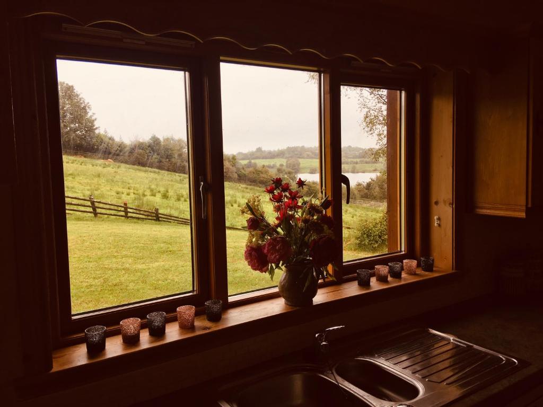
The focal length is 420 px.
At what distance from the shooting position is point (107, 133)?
156cm

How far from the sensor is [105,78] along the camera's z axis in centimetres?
154

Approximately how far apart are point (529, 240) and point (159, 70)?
2.38 m

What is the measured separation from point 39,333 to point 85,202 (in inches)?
19.0

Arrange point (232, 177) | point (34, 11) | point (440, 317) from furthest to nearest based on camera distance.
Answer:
point (440, 317) > point (232, 177) > point (34, 11)

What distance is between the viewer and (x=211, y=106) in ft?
5.45

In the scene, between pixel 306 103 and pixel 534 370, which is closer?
pixel 534 370

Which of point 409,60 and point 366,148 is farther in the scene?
point 366,148

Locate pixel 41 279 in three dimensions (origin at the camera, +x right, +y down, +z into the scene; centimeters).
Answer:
(-69, 23, 125)

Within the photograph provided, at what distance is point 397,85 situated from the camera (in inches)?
90.7

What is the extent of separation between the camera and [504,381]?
1.52m

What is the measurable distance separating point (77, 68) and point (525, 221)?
102 inches

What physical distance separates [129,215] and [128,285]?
27 cm

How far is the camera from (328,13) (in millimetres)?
1657

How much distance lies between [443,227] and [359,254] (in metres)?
0.50

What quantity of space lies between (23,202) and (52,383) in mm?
546

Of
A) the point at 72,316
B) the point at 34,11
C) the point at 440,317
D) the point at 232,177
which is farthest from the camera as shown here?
the point at 440,317

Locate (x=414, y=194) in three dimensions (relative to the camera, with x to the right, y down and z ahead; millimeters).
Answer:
(827, -53, 2420)

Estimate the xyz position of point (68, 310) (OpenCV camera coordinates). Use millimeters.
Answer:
(-710, 374, 1470)

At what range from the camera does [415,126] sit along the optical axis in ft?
7.82

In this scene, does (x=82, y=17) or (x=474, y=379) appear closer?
(x=82, y=17)

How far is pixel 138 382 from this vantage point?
1391 millimetres

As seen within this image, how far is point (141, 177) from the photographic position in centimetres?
164
